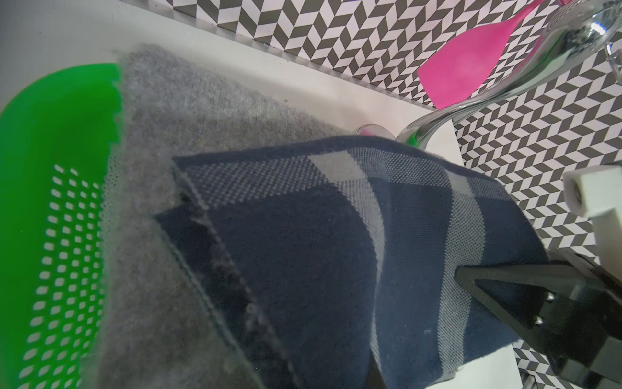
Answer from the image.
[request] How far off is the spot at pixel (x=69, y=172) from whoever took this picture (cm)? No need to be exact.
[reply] Around 13cm.
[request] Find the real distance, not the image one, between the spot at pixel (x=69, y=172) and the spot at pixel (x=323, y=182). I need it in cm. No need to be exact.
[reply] It's about 16cm.
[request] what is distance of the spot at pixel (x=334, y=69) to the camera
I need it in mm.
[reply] Its depth is about 440mm.
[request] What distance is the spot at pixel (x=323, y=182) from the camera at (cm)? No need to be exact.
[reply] The depth is 10cm.
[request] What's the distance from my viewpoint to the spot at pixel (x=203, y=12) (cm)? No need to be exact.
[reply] Estimated at 30cm.
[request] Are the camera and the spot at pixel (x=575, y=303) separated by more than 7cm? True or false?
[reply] True.
